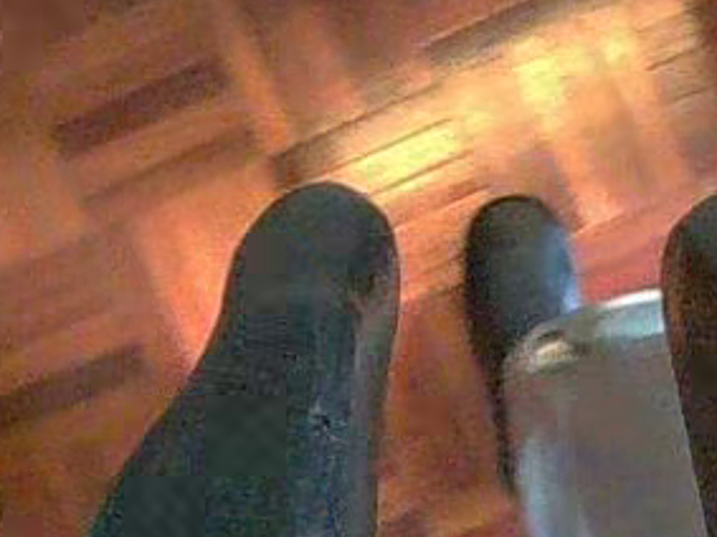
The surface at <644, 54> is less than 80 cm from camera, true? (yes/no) Yes
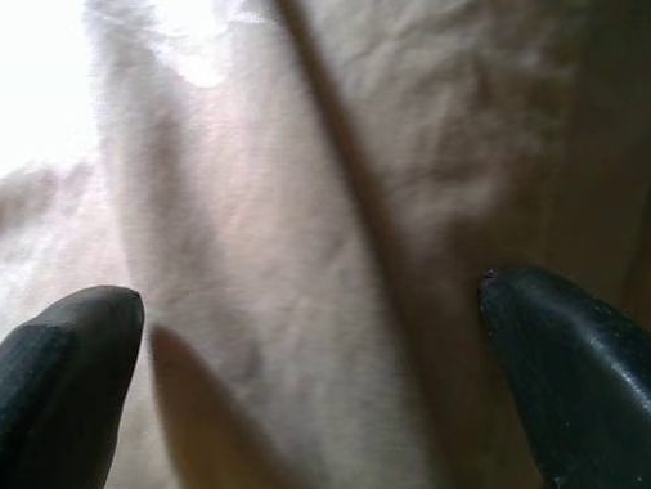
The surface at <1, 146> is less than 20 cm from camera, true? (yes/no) Yes
